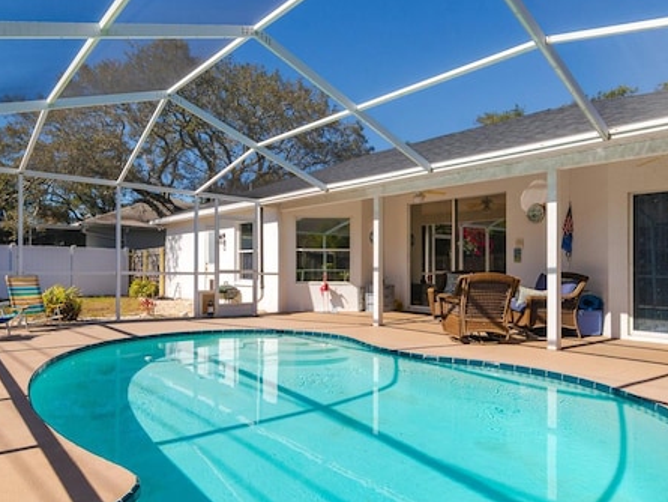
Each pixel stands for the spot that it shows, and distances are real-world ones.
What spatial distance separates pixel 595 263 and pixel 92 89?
8904 mm

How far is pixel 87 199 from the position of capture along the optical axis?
21084mm

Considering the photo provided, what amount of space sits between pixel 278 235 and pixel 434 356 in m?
7.08

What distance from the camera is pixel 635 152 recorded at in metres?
6.73

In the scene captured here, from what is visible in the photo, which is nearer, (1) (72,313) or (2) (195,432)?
(2) (195,432)

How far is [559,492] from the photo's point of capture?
11.6 feet

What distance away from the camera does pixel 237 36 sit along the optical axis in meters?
5.75

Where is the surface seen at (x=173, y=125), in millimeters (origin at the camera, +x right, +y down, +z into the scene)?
(-3233, -2522, 9698)

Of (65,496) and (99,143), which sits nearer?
(65,496)

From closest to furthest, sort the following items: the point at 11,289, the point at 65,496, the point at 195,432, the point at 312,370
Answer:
1. the point at 65,496
2. the point at 195,432
3. the point at 312,370
4. the point at 11,289

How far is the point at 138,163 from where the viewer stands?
10759 mm

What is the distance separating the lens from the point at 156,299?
56.8ft

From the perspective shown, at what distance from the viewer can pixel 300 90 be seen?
7579 millimetres

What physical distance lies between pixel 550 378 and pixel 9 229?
18.8 m

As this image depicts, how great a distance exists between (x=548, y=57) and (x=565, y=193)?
4.82 metres

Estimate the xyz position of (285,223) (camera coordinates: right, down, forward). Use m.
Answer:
(-1.33, -0.77, 13.32)

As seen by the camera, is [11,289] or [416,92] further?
[11,289]

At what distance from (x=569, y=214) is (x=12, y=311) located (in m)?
11.0

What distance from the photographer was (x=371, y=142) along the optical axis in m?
9.64

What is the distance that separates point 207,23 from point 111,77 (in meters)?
2.01

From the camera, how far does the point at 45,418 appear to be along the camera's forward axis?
4.90m

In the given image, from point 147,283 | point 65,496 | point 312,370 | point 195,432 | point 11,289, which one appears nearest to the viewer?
point 65,496

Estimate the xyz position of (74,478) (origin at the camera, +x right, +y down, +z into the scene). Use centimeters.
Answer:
(-154, 135, 288)
